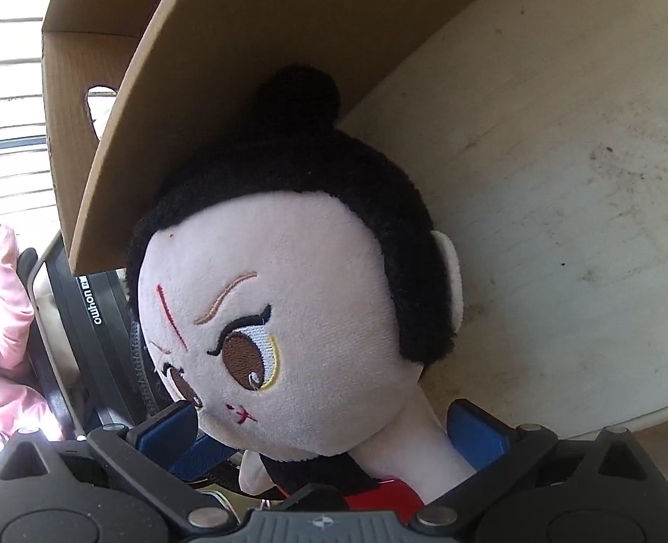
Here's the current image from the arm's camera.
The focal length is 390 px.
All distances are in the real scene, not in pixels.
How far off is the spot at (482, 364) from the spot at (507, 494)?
Roughly 113 mm
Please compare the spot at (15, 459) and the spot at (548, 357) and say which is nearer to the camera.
The spot at (15, 459)
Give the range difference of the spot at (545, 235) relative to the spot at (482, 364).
Roughly -27 mm
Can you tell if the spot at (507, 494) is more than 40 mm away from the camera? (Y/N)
Y
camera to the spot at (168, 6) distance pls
Roughly 86 mm
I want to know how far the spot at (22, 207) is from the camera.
Roughly 1053 mm
